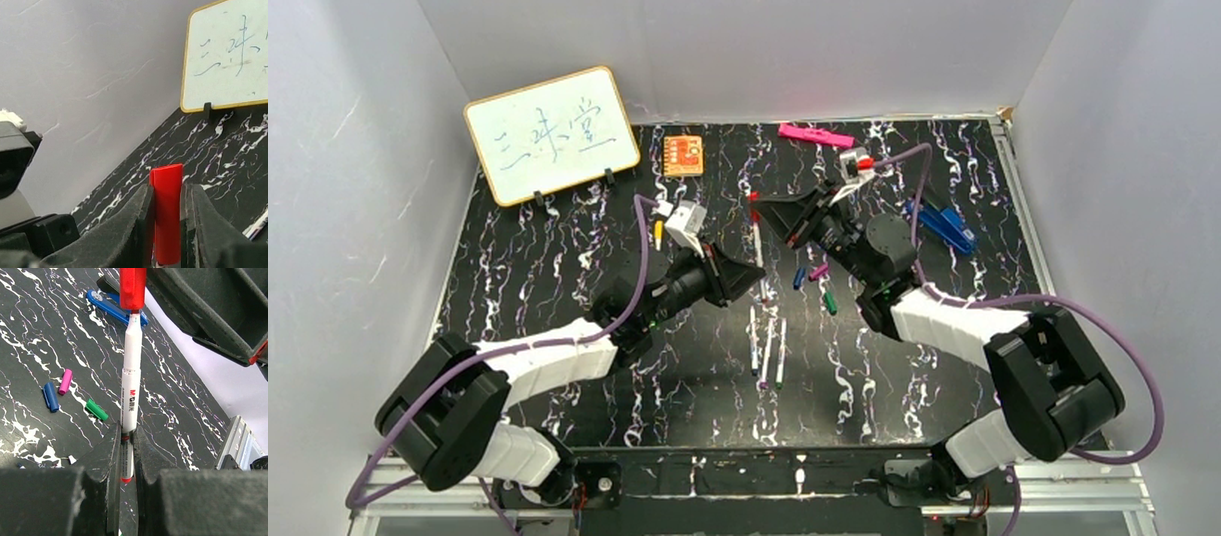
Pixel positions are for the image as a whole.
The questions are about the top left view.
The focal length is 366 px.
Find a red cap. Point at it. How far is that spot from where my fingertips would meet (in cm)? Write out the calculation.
Where the fingertips would meet: pixel (168, 190), depth ~ 14.9 cm
Red cap: pixel (166, 225), depth ~ 14.8 cm
Ahead = object depth - fingertip depth = 14.8 - 14.9 = -0.1 cm
Right of the fingertips ~ -0.1 cm
Down from the fingertips ~ 1.4 cm
Total distance = sqrt(ahead**2 + right**2 + down**2) = sqrt((-0.1)**2 + (-0.1)**2 + 1.4**2) = 1.4 cm
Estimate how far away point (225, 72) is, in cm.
64.4
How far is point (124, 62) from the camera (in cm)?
74.4
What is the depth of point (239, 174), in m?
0.530
